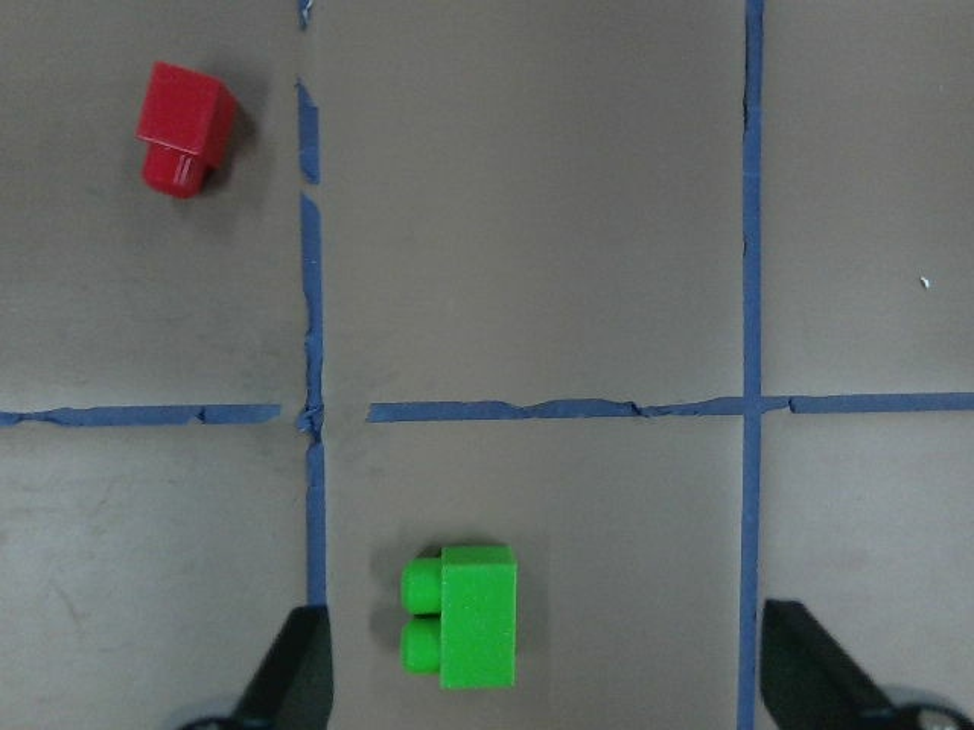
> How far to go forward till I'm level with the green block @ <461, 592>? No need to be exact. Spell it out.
one hundred eighty-four millimetres
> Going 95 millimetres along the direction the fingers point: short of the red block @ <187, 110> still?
yes
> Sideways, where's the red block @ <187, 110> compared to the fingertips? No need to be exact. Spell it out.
left by one hundred fifty-three millimetres
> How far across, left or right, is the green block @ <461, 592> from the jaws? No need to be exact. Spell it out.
left by twenty-six millimetres
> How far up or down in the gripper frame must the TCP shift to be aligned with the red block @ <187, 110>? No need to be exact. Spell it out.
up by one hundred fifty-seven millimetres
